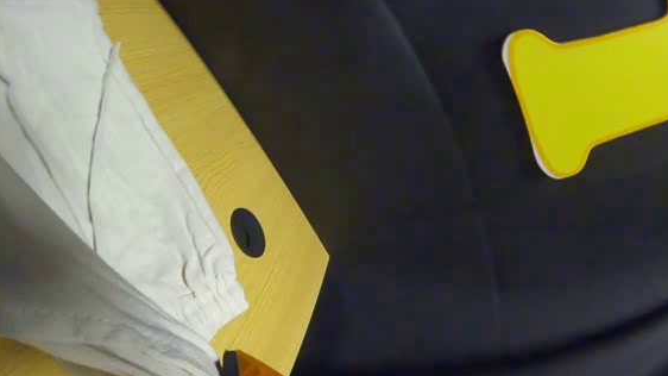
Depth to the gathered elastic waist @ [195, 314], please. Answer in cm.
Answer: 25.1 cm.
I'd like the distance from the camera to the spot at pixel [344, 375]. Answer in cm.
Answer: 54.6 cm.
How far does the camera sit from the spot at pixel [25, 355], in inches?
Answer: 5.2 in.
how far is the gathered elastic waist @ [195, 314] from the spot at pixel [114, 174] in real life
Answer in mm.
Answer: 135 mm.
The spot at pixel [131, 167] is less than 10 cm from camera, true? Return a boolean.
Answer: False
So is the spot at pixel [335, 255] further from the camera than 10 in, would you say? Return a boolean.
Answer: True
